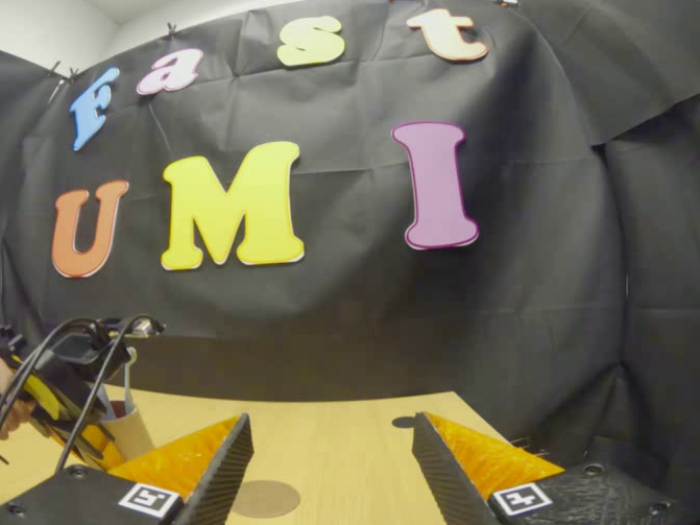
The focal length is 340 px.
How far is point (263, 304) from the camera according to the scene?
2.322ft

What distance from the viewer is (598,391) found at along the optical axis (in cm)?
58.3

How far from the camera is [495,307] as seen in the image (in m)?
0.664

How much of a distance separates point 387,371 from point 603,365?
53.3cm

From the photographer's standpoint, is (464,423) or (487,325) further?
(487,325)

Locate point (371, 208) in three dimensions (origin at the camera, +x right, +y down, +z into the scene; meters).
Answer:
(0.047, -0.132, 0.704)

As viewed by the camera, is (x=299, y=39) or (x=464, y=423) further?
(x=299, y=39)

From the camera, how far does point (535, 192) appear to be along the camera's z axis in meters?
0.656

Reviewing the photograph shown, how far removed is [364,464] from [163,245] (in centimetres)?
71.6

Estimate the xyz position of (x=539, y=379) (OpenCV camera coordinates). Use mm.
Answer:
(434, 296, 626)

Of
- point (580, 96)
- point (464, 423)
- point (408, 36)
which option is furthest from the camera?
point (408, 36)

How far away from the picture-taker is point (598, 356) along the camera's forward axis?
23.31 inches

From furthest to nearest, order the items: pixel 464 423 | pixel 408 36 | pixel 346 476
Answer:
pixel 408 36, pixel 464 423, pixel 346 476

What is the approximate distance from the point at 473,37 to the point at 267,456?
1260 mm

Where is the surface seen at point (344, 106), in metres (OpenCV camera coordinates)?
(-0.009, -0.452, 0.770)

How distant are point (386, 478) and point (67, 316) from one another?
974mm

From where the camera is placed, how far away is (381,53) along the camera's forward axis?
78.8cm

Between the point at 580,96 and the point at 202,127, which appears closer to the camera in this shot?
the point at 580,96

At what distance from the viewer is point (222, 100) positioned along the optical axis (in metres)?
0.804

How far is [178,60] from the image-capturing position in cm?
85.5

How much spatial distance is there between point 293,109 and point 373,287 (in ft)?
1.840

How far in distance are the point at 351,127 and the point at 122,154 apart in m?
0.705

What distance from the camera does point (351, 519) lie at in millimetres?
283
